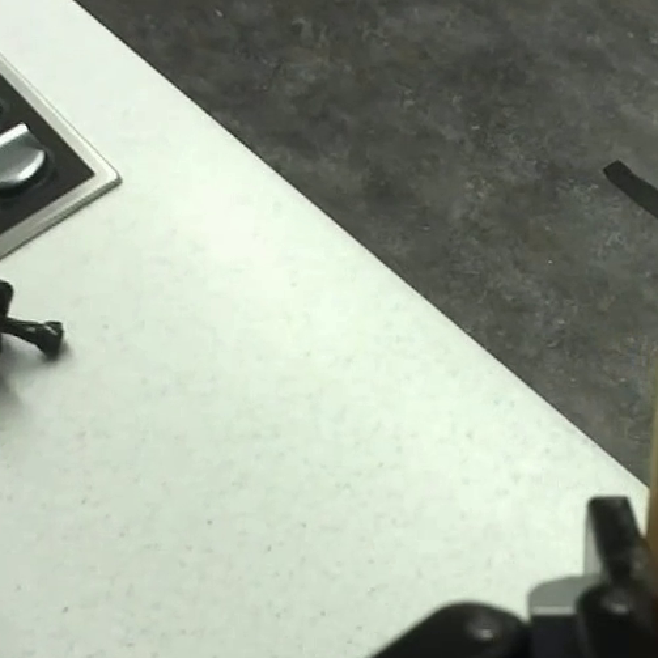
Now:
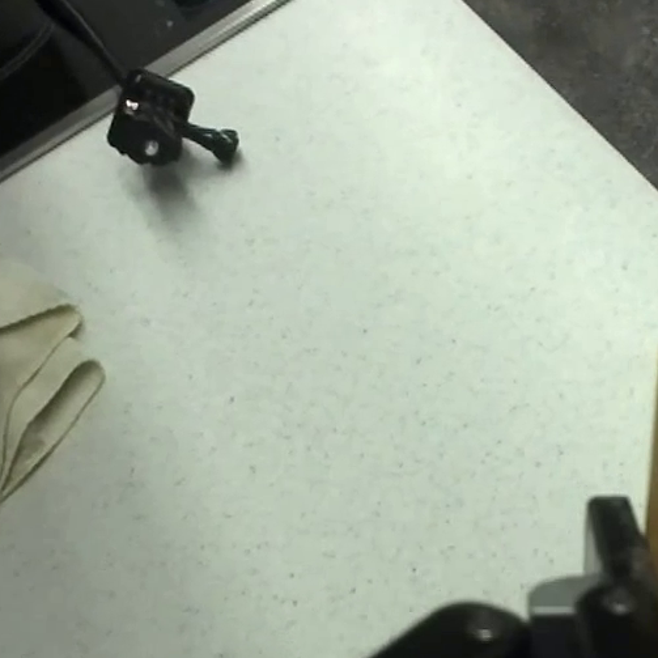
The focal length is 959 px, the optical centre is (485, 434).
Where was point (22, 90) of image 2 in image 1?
out of view
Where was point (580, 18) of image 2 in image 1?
[405, 177]
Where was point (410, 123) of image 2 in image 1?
[243, 305]
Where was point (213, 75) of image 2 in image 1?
[34, 266]
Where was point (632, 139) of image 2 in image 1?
[466, 286]
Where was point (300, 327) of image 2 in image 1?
[139, 523]
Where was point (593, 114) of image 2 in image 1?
[426, 264]
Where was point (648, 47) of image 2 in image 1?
[472, 201]
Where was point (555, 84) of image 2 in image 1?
[387, 238]
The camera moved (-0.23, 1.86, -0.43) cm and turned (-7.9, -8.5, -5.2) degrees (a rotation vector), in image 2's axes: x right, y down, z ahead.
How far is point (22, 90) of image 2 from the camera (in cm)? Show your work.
In image 1: out of view, so can't triangulate
Depth ≈ 59.4 cm
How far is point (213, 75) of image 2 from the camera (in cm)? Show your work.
In image 1: (34, 266)
Lens distortion: small
With the camera's turn undone = (34, 266) rotated by (7.9, 8.5, 5.2) degrees = (207, 105)
Disparity in y = 105 − 75 = 30 px
Pixels from centre = 105 − 434 = -329 px
Depth = (focal length × move down − pixels from centre × move ahead) ÷ disparity = (959 × 1.86 − (-329) × (-0.43)) ÷ 30 = (1783.74 − 141.47) ÷ 30 = 1642.27 ÷ 30 = 54.7 cm
